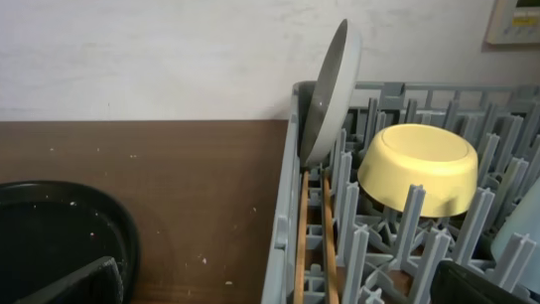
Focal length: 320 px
- Which is closest to the camera between pixel <16, 278> and pixel <512, 288>? Reply in plain English.
- It's pixel <512, 288>.
- Which of pixel <141, 178> or pixel <50, 261> is the shorter distance from the camera? Reply in plain English.
- Going with pixel <50, 261>.
- 0.7 m — is the chopsticks at <331, 249> closer than that to the camera? Return a boolean.
- True
- Which is more close to camera, pixel <384, 182> or pixel <268, 143>? Reply in plain English.
- Pixel <384, 182>, I think.
- what is distance of pixel <255, 76> to the camera
Reply in plain English.
- The depth is 0.587 m.
- In the actual world, the chopsticks at <331, 249> is how far from pixel <384, 182>? Reply in plain English.
- Estimated: 0.082 m.
